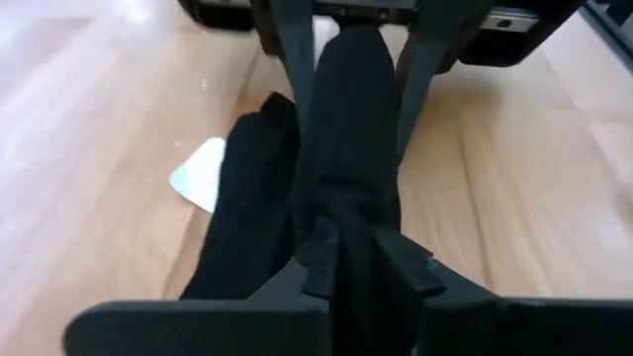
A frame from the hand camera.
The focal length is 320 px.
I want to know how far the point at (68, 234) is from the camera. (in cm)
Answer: 13.8 cm
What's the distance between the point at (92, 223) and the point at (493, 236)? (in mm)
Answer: 173 mm
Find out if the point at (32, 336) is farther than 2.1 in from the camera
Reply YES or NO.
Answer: YES
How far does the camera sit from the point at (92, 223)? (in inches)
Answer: 5.5 in
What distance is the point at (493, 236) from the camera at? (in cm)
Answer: 13.2 cm
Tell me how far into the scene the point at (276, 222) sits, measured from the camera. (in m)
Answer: 0.131 m
